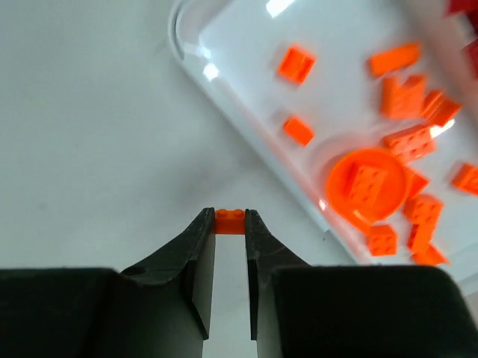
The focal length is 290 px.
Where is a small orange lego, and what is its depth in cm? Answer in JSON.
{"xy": [296, 66], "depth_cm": 16.1}
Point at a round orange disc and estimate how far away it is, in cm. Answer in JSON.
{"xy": [396, 186], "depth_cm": 16.9}
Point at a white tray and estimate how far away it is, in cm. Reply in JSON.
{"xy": [229, 44], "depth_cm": 16.6}
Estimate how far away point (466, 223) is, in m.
0.191
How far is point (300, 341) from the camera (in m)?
0.029
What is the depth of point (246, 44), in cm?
16.6
